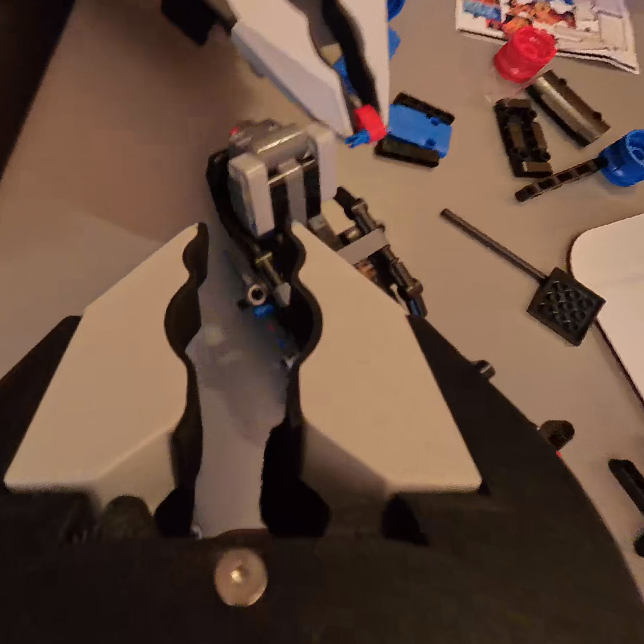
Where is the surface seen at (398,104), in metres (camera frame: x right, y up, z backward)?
(0.046, 0.140, -0.280)

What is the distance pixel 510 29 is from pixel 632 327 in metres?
0.225

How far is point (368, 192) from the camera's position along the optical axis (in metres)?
0.265

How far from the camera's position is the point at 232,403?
214mm

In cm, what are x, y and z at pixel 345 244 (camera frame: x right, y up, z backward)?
(0.8, 3.3, -18.6)

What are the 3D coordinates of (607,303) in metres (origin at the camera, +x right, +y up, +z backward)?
(0.159, 0.014, -0.288)

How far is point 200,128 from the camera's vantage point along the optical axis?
9.51 inches

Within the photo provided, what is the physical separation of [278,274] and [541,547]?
12.4cm

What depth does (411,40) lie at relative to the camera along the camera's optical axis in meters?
0.305

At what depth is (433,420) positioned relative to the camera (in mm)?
79

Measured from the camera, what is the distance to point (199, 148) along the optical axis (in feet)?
0.784

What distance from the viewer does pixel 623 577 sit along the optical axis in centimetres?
6.5

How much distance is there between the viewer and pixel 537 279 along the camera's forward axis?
283mm

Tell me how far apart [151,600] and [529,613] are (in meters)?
0.040

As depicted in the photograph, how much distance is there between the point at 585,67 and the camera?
0.344 metres
